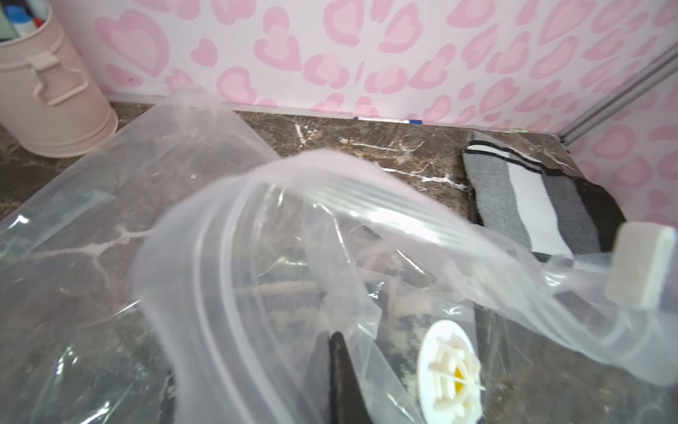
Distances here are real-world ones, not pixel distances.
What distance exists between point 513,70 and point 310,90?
378 millimetres

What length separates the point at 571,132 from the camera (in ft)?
1.958

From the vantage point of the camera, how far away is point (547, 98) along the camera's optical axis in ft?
1.663

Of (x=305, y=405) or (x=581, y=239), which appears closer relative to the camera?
(x=305, y=405)

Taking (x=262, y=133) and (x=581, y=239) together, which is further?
(x=581, y=239)

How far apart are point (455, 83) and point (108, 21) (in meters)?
0.519

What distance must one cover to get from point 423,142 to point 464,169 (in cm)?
8.8

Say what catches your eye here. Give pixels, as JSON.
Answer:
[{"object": "white slider clip", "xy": [642, 264]}]

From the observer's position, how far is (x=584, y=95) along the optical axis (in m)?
0.520

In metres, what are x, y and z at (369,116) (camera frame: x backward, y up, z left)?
(-0.463, 0.174, -0.074)

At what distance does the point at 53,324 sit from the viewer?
0.671 ft

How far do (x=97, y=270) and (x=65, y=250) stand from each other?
0.037 m

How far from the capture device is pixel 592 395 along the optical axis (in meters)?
0.295

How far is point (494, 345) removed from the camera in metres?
0.293

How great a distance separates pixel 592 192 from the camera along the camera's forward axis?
1.471 ft

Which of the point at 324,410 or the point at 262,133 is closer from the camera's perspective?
the point at 324,410

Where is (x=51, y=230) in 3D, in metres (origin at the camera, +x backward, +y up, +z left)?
(-0.236, -0.018, 0.280)

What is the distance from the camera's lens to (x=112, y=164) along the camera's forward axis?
0.280 m
